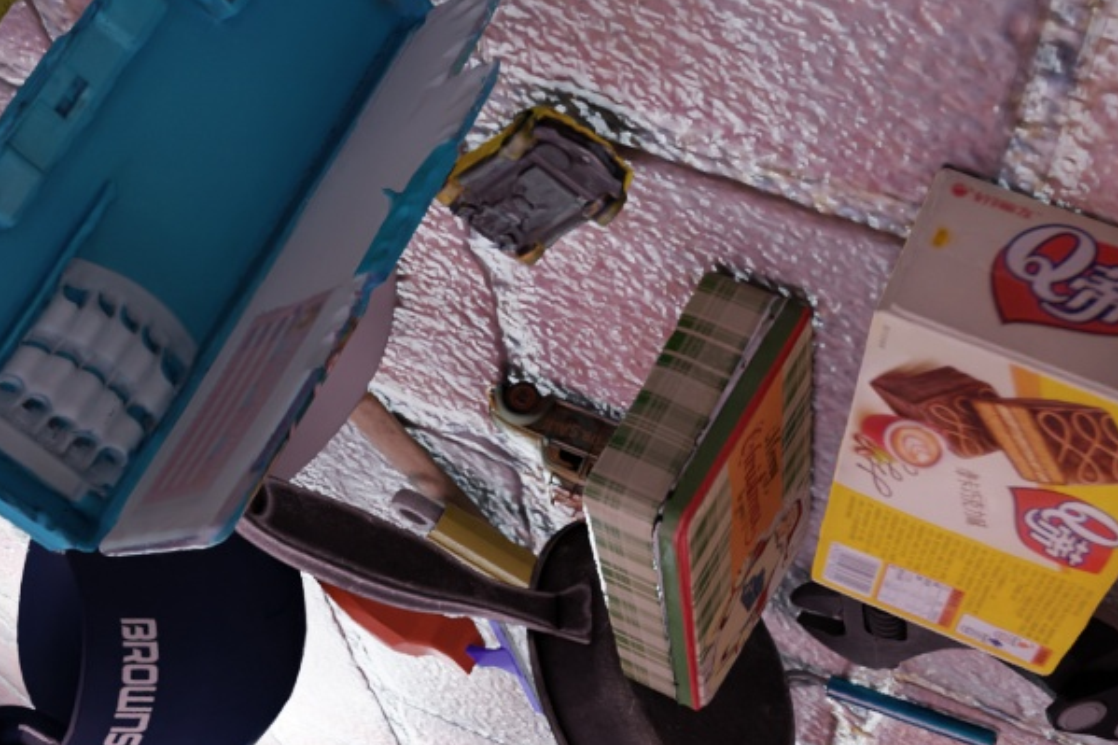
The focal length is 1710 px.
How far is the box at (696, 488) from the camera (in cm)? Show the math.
Opposite edges: (806, 300), (621, 670)
True size ≈ 17.4 cm
Apparent size = sqrt((806 - 621)^2 + (670 - 300)^2) = 414 px
Depth = focal length * true size / apparent size = 1710 * 17.4 / 414 = 71.9 cm
